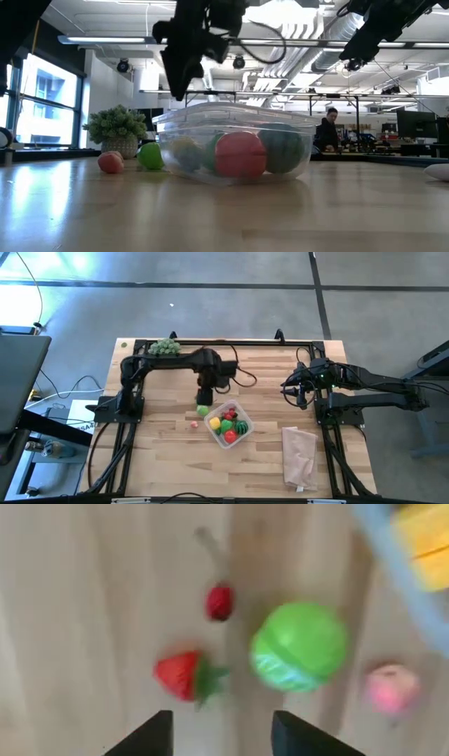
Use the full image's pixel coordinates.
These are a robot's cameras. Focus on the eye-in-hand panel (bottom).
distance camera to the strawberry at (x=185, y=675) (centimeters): 21.7
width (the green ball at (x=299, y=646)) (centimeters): 5.6
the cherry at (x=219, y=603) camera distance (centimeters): 20.4
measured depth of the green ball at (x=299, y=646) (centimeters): 19.3
